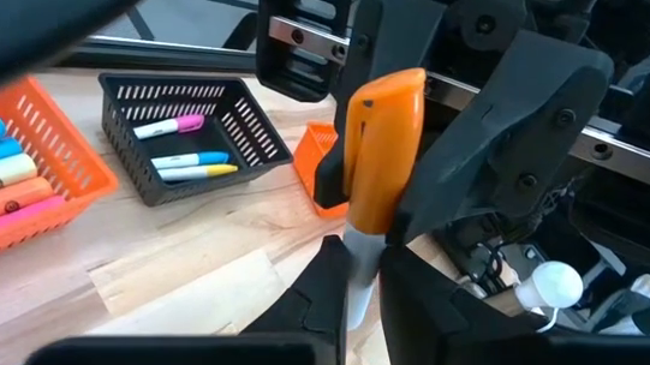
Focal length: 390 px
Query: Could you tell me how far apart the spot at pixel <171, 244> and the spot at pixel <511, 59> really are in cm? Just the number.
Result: 28.8
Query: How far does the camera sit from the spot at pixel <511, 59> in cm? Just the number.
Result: 11.3
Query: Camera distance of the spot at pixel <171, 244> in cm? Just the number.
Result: 32.0
